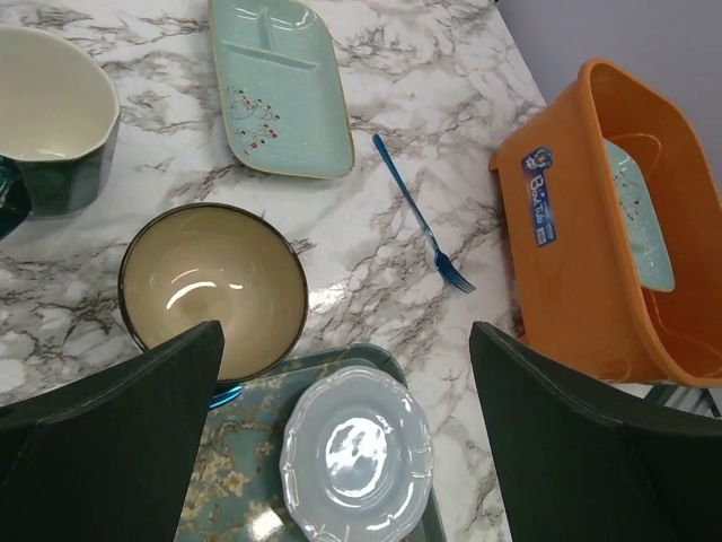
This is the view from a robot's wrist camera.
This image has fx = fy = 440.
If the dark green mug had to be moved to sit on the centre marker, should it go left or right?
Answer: right
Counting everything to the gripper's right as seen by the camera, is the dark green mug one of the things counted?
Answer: no
